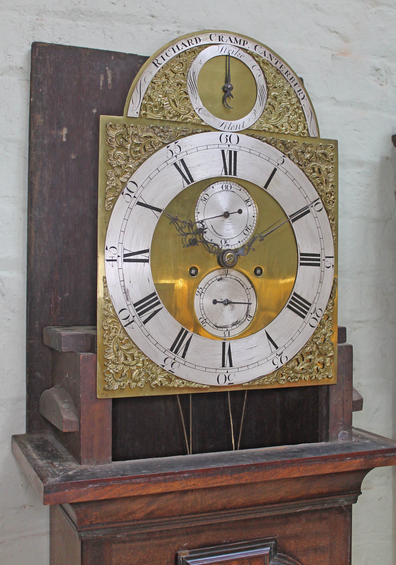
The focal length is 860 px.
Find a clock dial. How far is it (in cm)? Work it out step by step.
Position in the image: (142, 266)
Edge pixels: (209, 134), (223, 383)
Apparent size = √((223 − 209)² + (383 − 134)²) = 249 px
Actual size ≈ 28.7 cm
Depth = focal length × actual size ÷ apparent size = 860 × 28.7 ÷ 249 = 99.1 cm
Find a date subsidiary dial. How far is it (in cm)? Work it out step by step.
Position in the image: (225, 303)
Edge pixels: (223, 337), (227, 269)
Apparent size = √((227 − 223)² + (337 − 269)²) = 68 px
Actual size ≈ 7.8 cm
Depth = focal length × actual size ÷ apparent size = 860 × 7.8 ÷ 68 = 98.6 cm
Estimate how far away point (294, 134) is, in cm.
102.5
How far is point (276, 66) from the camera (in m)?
1.029
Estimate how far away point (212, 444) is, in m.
1.025
